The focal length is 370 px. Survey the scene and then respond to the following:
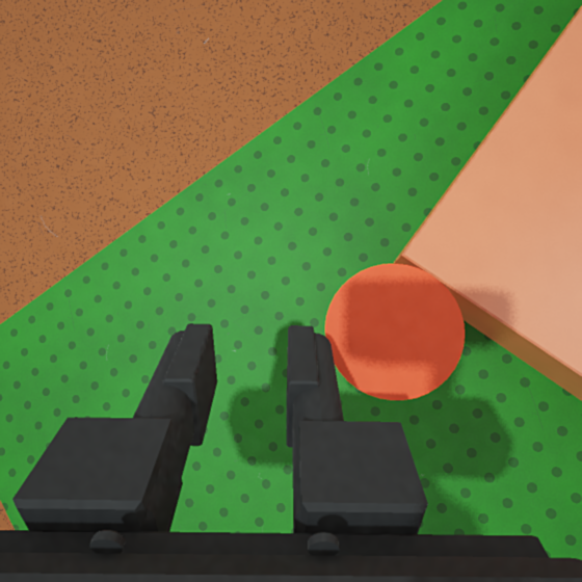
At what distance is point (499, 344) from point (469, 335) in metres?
0.015

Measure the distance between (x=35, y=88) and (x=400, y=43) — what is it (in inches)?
9.13

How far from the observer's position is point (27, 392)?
0.223 meters

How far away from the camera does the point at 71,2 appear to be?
24.3cm

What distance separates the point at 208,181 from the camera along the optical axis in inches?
8.64

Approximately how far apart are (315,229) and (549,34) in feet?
0.540

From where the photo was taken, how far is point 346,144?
0.210 meters

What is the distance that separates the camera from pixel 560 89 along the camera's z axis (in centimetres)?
15.6

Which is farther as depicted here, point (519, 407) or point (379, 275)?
point (519, 407)

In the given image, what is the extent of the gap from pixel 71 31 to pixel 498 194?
279 mm

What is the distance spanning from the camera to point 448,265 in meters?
0.156

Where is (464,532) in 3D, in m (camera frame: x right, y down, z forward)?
(0.087, 0.121, 0.185)

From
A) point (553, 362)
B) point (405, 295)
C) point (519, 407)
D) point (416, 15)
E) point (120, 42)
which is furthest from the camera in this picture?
point (120, 42)

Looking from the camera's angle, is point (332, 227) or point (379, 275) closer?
point (379, 275)

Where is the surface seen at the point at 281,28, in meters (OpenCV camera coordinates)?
(-0.006, -0.158, 0.222)

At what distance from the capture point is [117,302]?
22.0 centimetres

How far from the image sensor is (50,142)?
0.236 m
